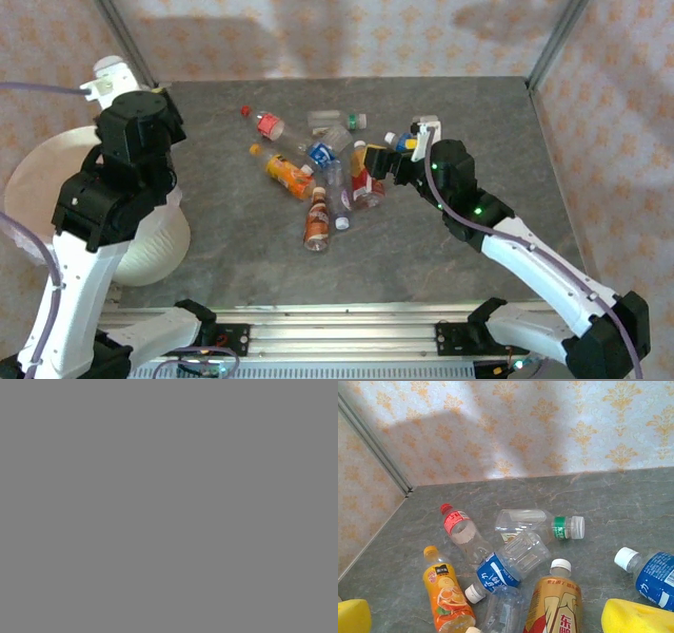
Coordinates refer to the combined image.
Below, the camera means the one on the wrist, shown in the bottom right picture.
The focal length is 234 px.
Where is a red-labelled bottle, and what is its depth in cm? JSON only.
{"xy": [454, 525], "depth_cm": 50.1}
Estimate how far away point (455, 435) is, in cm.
63.4
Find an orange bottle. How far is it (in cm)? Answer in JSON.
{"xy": [446, 599], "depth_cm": 37.6}
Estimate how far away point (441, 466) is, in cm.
74.7
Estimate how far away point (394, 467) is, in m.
0.831
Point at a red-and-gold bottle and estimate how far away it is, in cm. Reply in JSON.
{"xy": [554, 620], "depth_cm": 28.7}
